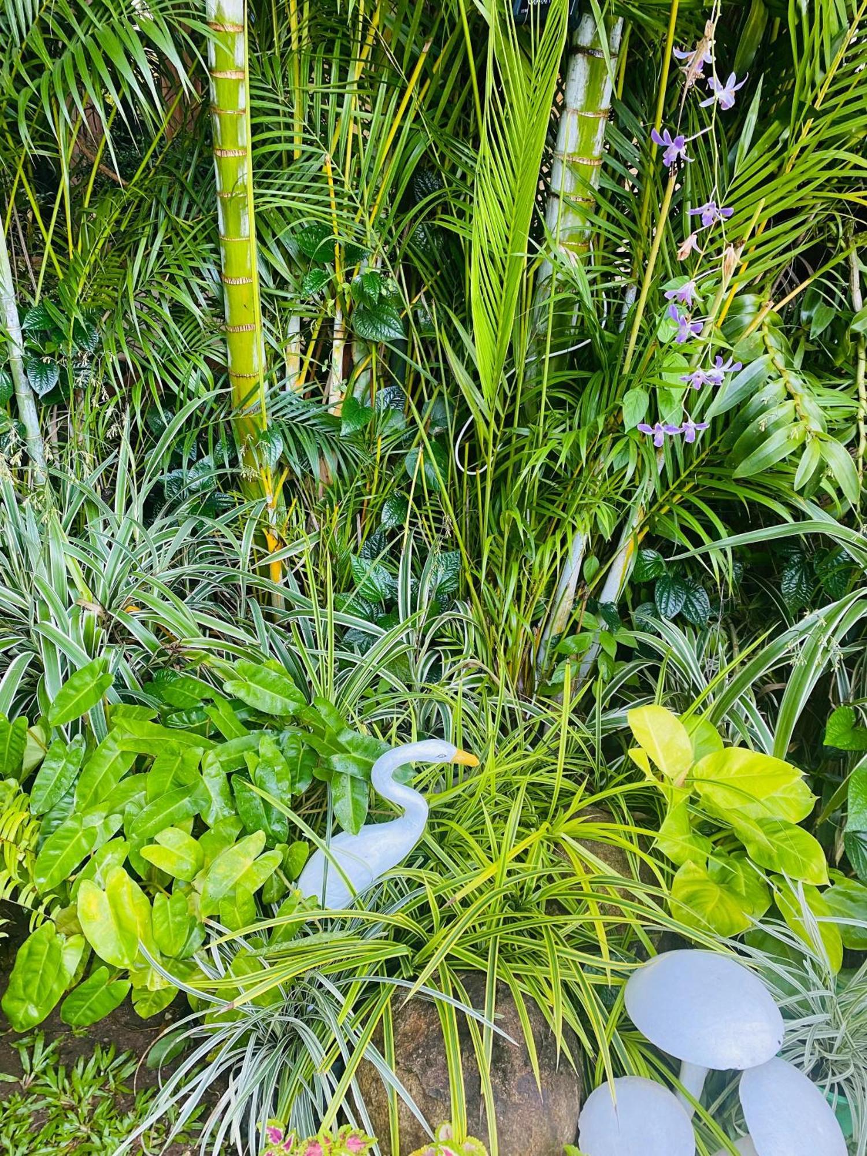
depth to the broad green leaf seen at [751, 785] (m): 1.70
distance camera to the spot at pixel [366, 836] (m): 1.75
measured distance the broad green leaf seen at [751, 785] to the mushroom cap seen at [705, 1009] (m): 0.47
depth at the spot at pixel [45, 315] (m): 2.47
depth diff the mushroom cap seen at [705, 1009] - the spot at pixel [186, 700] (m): -0.53
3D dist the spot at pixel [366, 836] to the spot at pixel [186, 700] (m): 0.50
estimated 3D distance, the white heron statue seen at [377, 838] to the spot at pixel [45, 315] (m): 1.77
